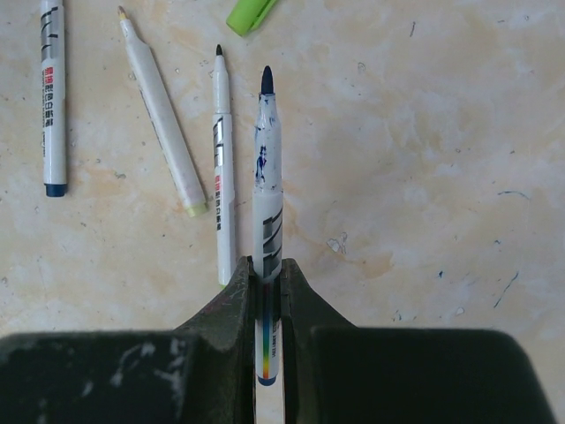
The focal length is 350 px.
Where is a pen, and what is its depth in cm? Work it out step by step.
Position in the image: (144, 66)
Endpoints: (149, 114), (171, 106)
Size in the image = √((171 − 149)² + (114 − 106)²) = 23 px
Physical size ≈ 1.2 cm
Distance = focal length × physical size ÷ size in the image = 350 × 1.2 ÷ 23 = 18.3 cm
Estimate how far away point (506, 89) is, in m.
0.178
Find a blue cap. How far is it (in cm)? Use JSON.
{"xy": [56, 190], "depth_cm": 18.9}
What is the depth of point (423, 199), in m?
0.190
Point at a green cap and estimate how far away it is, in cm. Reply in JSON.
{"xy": [248, 13], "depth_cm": 16.9}
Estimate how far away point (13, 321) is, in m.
0.215
